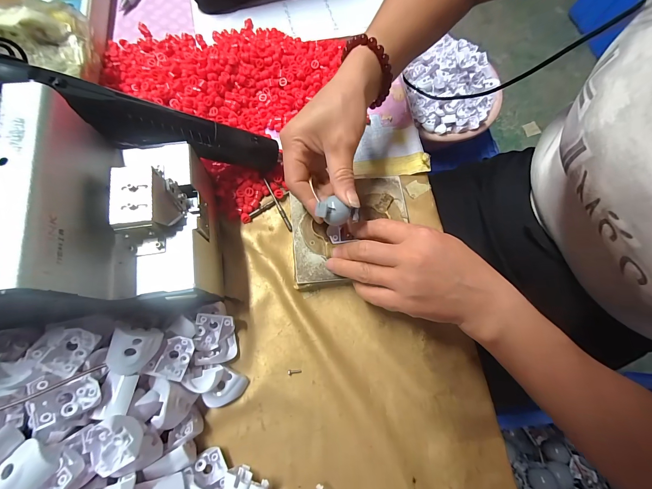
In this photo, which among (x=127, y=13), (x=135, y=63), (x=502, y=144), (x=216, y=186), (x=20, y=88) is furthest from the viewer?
(x=502, y=144)

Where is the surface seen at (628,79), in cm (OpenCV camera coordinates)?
(19.0, -10.3, 17.7)

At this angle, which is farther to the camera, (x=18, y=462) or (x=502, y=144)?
(x=502, y=144)

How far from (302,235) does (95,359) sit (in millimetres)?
186

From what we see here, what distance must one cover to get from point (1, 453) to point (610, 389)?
409mm

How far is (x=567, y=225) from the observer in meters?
0.269

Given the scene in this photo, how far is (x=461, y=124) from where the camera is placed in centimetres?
68.2

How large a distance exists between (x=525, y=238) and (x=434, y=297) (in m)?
0.194

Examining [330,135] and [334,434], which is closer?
[330,135]

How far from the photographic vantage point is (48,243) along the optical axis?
0.151 m

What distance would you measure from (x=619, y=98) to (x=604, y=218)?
0.079m

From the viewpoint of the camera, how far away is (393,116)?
0.350m

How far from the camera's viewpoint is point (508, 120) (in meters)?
1.377

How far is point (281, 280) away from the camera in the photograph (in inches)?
11.01

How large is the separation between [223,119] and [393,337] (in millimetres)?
293

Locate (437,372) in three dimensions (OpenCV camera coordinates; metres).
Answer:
(0.106, 0.122, 0.269)

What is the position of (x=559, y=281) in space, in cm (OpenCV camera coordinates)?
(25.4, 4.0, 30.8)

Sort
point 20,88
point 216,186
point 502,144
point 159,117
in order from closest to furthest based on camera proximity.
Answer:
point 20,88 → point 159,117 → point 216,186 → point 502,144

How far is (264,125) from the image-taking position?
33.1cm

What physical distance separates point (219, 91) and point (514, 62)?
75.68 inches

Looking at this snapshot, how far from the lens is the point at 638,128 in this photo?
176mm

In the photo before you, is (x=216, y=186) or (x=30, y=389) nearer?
(x=30, y=389)

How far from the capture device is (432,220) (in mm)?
313
